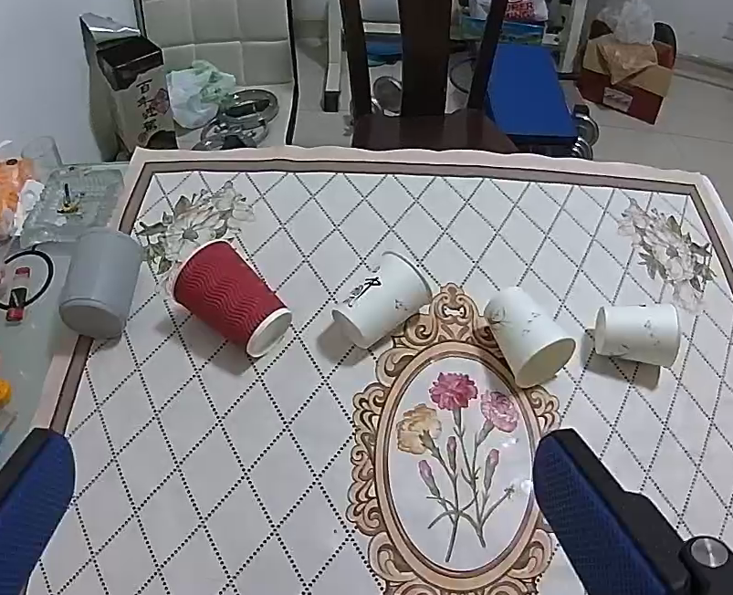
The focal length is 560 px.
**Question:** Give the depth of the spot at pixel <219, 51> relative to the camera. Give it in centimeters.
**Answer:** 132.6cm

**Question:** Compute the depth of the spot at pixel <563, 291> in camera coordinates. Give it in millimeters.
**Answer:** 640mm

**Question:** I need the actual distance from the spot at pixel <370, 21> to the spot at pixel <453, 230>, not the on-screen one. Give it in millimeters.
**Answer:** 1979mm

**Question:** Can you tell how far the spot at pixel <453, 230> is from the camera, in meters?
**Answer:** 0.692m

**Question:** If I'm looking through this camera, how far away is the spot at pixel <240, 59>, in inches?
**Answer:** 52.9in

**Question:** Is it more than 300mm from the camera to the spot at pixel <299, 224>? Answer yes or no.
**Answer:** Yes

